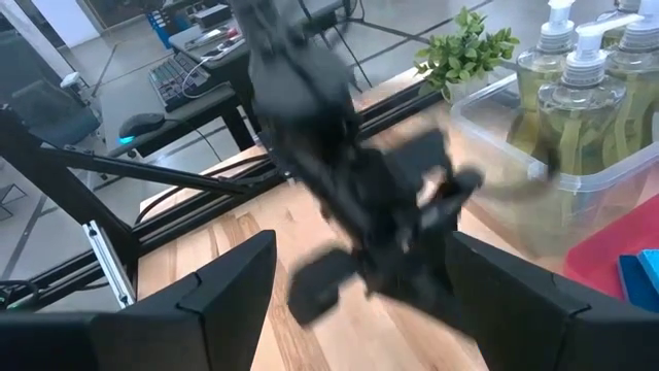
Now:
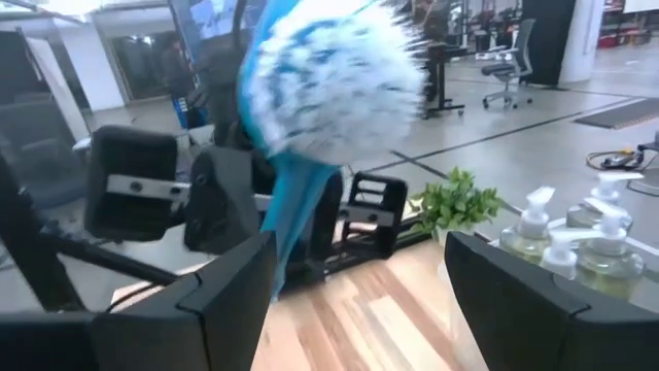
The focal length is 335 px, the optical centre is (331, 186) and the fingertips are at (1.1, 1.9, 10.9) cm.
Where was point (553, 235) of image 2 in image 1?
[580, 34]
